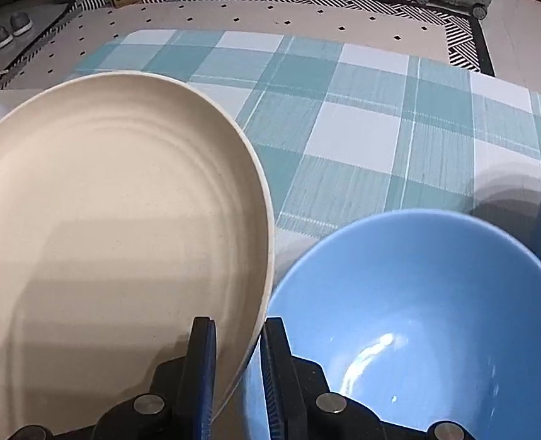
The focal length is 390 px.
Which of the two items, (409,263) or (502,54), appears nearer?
(409,263)

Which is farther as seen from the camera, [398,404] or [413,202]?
[413,202]

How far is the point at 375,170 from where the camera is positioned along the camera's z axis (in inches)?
13.52

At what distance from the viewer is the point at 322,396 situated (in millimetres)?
81

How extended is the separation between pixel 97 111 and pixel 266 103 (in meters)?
0.246

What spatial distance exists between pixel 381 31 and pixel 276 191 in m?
1.325

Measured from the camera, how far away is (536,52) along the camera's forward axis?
1.301 meters

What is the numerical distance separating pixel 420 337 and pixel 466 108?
0.273 meters

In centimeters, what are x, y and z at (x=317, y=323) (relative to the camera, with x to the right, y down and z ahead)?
(2.7, 5.8, 21.2)

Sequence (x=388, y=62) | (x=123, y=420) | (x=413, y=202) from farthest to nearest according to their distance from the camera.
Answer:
(x=388, y=62) > (x=413, y=202) > (x=123, y=420)

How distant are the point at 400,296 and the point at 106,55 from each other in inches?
20.59

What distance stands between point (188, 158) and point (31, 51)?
208.2 centimetres

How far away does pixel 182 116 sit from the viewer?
0.566 feet

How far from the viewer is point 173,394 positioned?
0.083 m

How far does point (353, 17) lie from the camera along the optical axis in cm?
143.3

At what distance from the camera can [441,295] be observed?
235 mm

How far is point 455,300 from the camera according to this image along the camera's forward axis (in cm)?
23.1

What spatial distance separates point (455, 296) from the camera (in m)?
0.231

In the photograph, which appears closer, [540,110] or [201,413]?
[201,413]

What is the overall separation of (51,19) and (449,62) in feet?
6.967

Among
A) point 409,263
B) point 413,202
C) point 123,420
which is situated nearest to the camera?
point 123,420

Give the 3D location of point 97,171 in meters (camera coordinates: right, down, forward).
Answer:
(-0.086, -0.025, 0.179)

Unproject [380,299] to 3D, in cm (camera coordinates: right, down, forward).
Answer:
(7.1, 5.0, 23.6)
